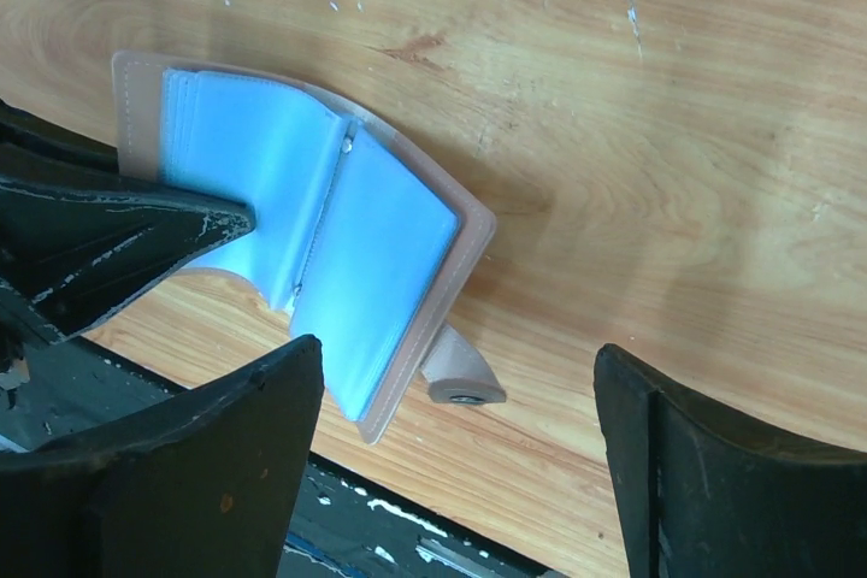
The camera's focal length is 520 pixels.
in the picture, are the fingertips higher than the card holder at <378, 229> No.
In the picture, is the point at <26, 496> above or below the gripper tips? In the picture, the point at <26, 496> is below the gripper tips.
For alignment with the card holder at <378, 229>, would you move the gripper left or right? Hmm, left.
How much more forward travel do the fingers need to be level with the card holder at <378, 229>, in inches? That'd be 1.9 in.
